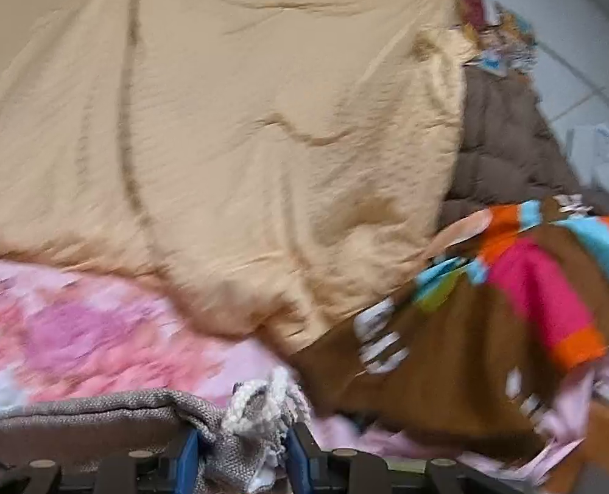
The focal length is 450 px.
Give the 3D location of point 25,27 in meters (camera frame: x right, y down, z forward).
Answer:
(-0.632, -0.568, 0.845)

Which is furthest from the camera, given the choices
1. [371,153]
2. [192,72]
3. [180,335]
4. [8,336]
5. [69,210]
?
[192,72]

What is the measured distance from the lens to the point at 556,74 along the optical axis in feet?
4.679

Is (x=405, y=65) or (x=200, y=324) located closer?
(x=200, y=324)

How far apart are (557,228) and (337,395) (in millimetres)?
360

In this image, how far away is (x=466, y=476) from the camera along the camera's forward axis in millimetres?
79

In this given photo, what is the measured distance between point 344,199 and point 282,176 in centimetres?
17.5

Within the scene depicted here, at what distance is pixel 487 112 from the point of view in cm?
73.4

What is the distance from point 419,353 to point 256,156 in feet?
1.810

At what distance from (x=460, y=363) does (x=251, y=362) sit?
0.866ft

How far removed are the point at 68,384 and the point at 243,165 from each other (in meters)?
0.552

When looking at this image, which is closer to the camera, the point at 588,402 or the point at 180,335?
the point at 588,402

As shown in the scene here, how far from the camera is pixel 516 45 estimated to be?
1.342m

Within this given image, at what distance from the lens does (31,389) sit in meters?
0.419

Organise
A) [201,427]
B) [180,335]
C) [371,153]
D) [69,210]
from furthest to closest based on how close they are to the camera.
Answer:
[371,153] > [69,210] > [180,335] > [201,427]

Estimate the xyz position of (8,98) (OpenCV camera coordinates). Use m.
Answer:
(-0.577, -0.332, 0.742)

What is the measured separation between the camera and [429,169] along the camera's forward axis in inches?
27.19

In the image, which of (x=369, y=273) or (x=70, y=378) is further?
(x=369, y=273)

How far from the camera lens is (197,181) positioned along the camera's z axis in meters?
0.794

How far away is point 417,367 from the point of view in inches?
18.76

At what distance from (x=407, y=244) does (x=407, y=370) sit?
23.7 centimetres

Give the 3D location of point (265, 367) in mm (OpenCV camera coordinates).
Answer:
(-49, 155, 565)

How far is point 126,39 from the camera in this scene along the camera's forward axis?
0.875 metres
